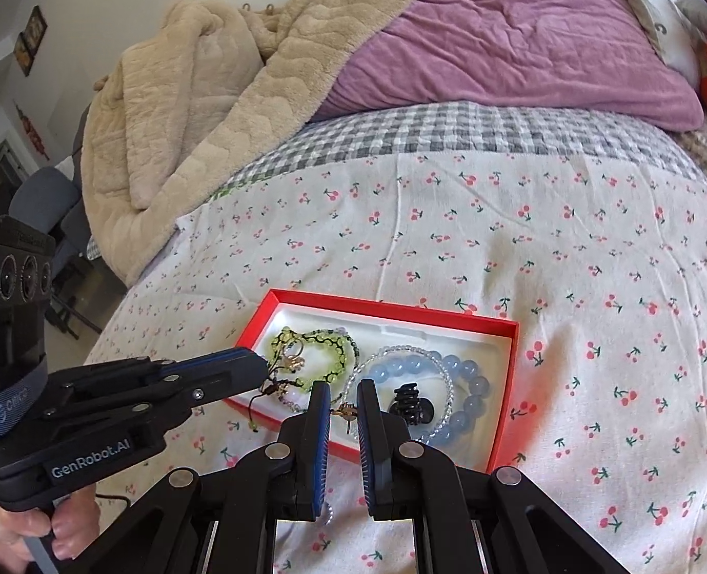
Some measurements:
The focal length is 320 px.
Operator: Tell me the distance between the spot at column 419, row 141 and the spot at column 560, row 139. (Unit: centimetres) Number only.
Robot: 17.9
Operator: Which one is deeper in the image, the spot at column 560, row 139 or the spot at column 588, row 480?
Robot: spot at column 560, row 139
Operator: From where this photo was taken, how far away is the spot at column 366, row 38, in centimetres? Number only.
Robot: 44.1
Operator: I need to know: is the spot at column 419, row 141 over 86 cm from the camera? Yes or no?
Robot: No.
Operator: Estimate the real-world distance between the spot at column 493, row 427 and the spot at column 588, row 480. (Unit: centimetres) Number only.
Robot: 7.9
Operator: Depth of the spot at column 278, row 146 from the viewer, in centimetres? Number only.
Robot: 51.3
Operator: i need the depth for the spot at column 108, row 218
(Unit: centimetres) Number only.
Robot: 64.8
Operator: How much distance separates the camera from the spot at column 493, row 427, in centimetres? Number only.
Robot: 13.9
